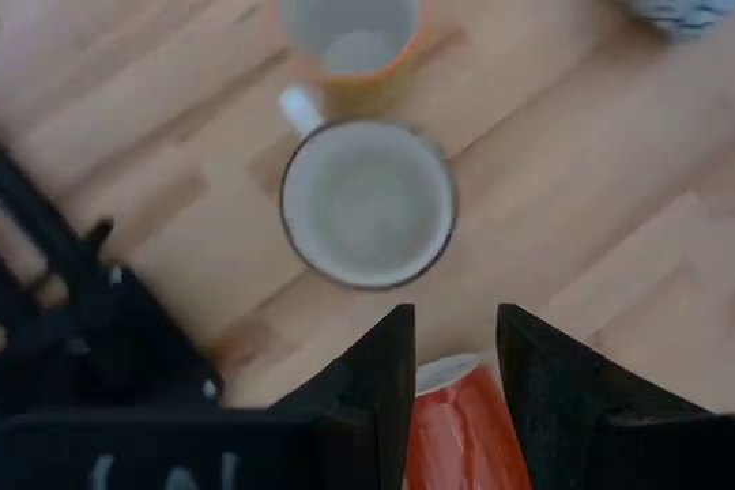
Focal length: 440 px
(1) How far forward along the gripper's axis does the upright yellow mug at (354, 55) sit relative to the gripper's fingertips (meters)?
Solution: 0.27 meters.
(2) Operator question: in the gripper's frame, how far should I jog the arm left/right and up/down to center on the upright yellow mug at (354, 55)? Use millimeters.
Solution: 63 millimeters to the left, 81 millimeters up.
